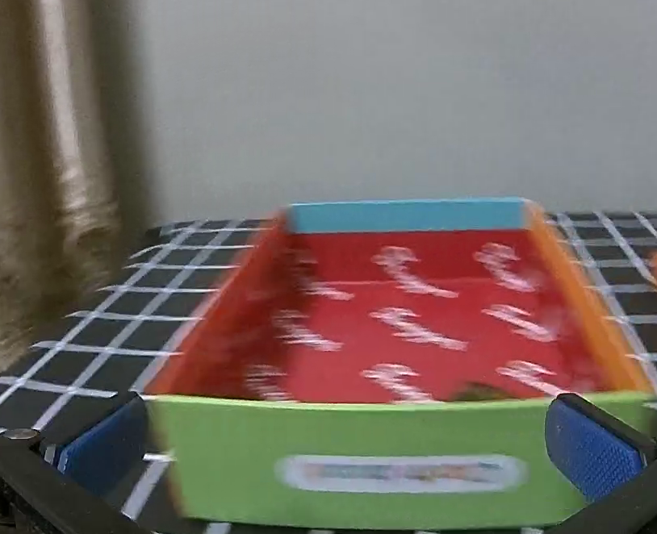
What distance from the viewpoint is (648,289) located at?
1.234ft

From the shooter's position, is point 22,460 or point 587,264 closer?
point 22,460

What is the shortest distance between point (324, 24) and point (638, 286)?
1.271 feet

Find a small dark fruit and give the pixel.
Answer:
(480, 393)

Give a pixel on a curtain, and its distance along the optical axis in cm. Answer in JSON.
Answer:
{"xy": [2, 18], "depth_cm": 52.5}

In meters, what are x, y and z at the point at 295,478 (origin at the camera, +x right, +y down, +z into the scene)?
(-0.012, 0.072, 0.197)

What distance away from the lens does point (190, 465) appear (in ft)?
0.667

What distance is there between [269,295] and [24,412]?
16.2 cm

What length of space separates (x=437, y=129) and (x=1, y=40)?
0.463m

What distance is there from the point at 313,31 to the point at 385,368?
391mm

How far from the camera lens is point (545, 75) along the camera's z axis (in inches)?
21.20

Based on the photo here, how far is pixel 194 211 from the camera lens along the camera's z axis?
0.673m

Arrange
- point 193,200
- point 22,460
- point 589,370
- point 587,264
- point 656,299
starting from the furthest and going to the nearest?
point 193,200 → point 587,264 → point 656,299 → point 589,370 → point 22,460

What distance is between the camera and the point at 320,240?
41.9cm

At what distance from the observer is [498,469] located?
0.186 m

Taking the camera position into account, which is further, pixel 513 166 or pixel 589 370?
pixel 513 166

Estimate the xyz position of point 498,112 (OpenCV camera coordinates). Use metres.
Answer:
(0.166, -0.152, 0.562)

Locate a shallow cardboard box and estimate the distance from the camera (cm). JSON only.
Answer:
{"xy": [367, 460], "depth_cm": 19.0}

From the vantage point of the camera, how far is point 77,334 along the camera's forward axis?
384 millimetres

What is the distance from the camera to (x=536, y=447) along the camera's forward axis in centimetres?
18.1
